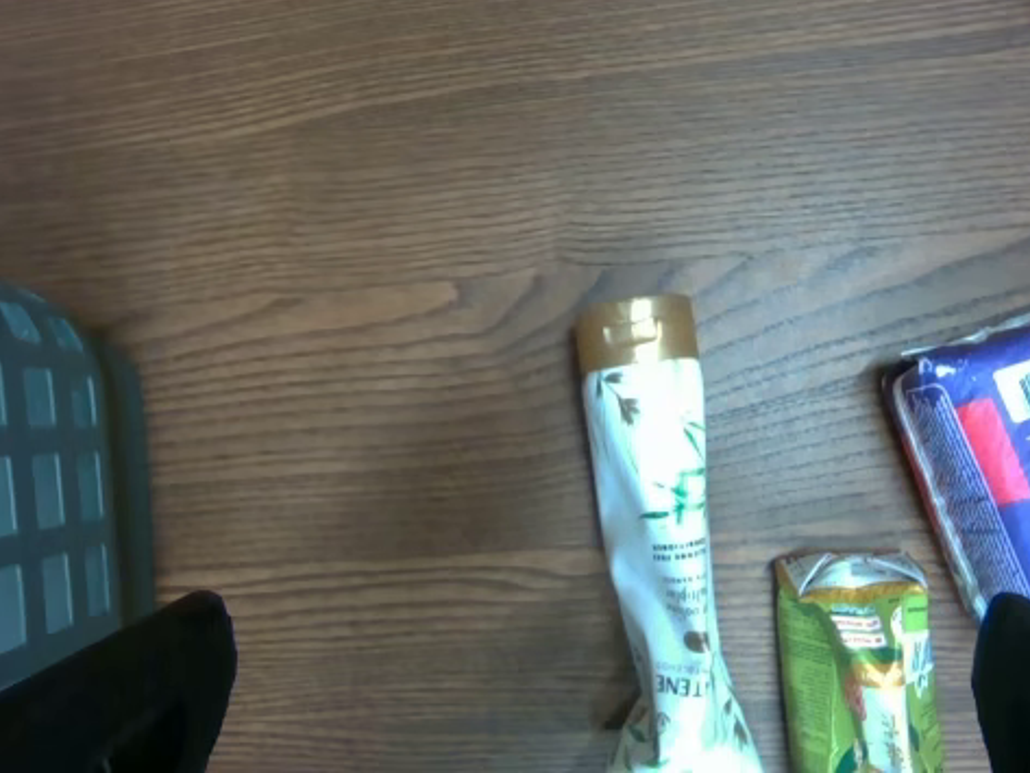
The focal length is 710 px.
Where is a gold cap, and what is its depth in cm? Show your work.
Location: (634, 329)
Edges: (578, 340), (694, 322)
Span in the image = √((694 − 578)² + (340 − 322)²) = 117 px
True span ≈ 4.6 cm
Depth = focal length × true span / span in the image = 710 × 4.6 / 117 = 27.9 cm
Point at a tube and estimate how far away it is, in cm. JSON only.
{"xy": [687, 732], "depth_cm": 24.8}
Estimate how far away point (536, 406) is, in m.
0.315
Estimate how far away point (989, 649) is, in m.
0.083
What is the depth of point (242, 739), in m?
0.316
